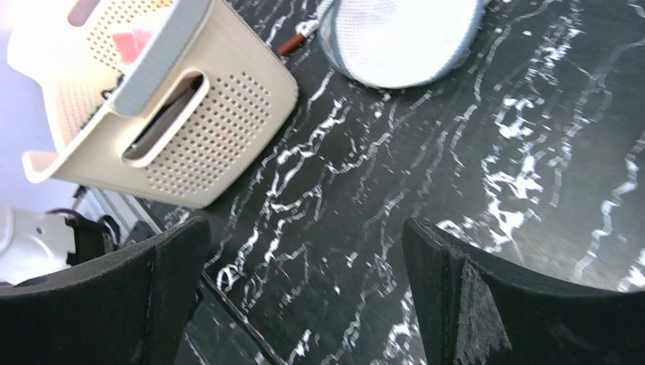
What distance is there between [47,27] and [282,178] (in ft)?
1.472

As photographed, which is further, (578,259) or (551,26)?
(551,26)

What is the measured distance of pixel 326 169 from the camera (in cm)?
38.5

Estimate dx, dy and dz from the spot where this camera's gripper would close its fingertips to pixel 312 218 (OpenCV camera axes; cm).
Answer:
(-0.4, 2.0, 22.7)

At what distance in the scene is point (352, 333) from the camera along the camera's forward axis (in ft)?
1.045

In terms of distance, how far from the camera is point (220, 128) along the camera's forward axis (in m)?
0.368

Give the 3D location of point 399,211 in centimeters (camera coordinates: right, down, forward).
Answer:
(7.7, 2.5, 33.0)

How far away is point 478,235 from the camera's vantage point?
11.38 inches

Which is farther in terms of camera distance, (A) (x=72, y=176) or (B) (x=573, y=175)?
(A) (x=72, y=176)

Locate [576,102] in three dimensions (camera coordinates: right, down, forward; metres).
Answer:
(0.219, -0.072, 0.280)

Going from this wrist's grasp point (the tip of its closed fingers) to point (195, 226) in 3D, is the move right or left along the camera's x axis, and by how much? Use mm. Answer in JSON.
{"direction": "left", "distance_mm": 42}

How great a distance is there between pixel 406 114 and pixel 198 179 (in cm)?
25.6

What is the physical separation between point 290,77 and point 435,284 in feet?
1.163

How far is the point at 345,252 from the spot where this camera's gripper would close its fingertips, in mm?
205

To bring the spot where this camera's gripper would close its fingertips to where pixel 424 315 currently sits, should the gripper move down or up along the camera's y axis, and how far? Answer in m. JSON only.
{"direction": "down", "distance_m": 0.031}

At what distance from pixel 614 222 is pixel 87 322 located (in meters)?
0.324

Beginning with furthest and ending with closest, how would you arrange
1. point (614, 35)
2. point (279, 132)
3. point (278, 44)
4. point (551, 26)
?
point (278, 44), point (279, 132), point (551, 26), point (614, 35)

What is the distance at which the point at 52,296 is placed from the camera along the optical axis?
61 mm

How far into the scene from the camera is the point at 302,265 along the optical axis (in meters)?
0.366

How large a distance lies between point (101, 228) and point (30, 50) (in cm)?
33.2

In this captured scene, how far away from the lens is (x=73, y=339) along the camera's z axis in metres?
0.065

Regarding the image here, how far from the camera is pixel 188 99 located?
328mm

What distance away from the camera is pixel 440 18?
0.322 metres

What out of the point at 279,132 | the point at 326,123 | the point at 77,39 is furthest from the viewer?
the point at 77,39

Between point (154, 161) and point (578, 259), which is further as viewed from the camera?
point (154, 161)

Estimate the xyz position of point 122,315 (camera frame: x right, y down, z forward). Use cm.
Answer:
(-5.0, 3.3, 8.2)

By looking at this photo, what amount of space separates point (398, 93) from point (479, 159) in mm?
117
